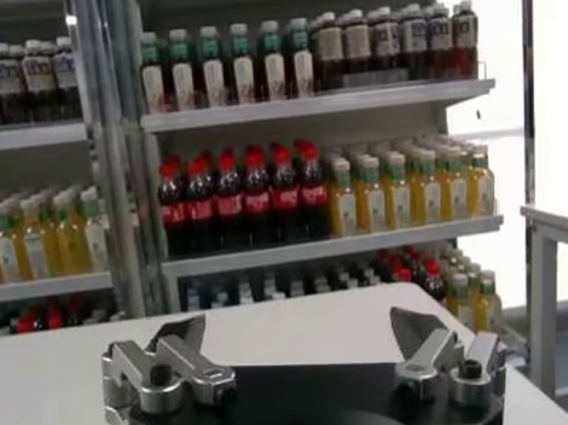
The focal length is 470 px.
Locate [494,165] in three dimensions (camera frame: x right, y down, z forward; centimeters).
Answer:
(75.5, -16.8, 168.1)

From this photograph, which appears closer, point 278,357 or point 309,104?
point 278,357

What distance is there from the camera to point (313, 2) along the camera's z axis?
1397 millimetres

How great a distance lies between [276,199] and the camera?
116.2 centimetres

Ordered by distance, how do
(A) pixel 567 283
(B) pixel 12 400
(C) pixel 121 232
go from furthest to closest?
(A) pixel 567 283 → (C) pixel 121 232 → (B) pixel 12 400

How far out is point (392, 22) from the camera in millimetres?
1178

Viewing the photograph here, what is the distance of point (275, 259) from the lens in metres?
1.156

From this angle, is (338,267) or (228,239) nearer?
(228,239)

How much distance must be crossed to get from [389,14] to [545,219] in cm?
61.0

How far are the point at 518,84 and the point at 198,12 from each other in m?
1.112

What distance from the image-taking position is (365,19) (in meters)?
1.173

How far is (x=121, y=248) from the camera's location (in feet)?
3.431

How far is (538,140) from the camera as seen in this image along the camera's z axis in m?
1.794

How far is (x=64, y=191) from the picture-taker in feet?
3.900

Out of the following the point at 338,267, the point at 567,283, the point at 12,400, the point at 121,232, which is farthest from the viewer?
the point at 567,283

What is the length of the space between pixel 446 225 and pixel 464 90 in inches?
13.32

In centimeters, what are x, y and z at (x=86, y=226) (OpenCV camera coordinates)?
(-47.4, 3.5, 113.3)

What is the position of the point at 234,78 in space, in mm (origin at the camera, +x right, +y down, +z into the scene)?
(-122, -328, 1168)

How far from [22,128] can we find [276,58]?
0.621 metres

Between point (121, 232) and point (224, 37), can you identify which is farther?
point (224, 37)

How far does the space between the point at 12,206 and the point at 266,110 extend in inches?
25.83

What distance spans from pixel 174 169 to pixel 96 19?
0.361 metres

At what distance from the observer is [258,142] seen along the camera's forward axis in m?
1.445
